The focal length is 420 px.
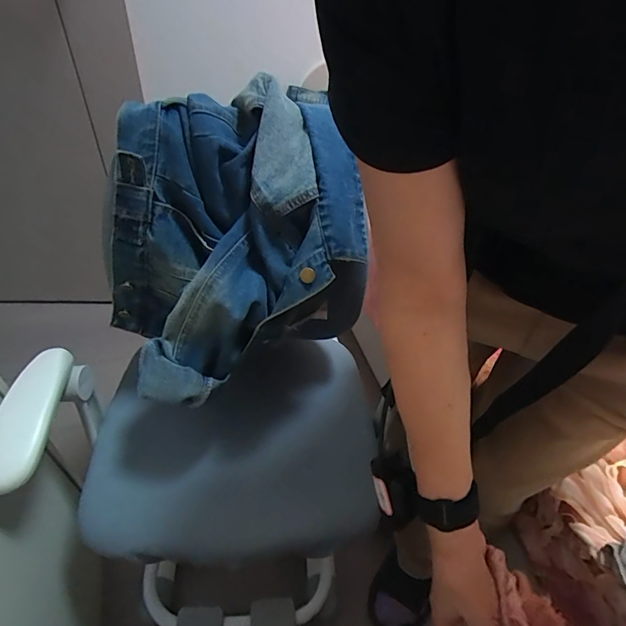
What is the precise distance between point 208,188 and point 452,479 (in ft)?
1.28

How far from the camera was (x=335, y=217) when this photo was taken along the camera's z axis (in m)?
0.46

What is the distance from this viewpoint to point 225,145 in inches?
17.79

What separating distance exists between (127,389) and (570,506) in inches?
26.37

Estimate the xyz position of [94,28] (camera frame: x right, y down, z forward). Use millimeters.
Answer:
(-436, -568, 831)

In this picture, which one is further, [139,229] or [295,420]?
[295,420]

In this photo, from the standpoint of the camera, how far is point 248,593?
2.553ft

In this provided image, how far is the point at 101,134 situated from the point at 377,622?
121.7 cm

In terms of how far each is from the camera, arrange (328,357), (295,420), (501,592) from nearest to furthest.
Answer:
(501,592) < (295,420) < (328,357)

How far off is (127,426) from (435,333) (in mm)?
487

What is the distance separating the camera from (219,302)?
1.483ft

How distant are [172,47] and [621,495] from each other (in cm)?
114.9

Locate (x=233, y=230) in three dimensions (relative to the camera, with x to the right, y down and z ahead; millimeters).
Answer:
(-89, -92, 465)

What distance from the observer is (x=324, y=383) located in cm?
68.9

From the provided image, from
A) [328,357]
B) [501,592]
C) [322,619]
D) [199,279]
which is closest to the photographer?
[501,592]

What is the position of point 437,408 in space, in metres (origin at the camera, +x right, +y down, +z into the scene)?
(0.104, 0.080, 0.348)

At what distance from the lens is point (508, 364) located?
23.66 inches

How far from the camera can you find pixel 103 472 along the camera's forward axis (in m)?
0.57

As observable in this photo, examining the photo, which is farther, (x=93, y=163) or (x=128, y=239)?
(x=93, y=163)

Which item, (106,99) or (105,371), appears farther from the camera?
(105,371)

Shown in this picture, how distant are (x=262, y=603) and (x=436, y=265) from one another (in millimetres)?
747

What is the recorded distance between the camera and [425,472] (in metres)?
0.36

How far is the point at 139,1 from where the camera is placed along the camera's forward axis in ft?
2.63
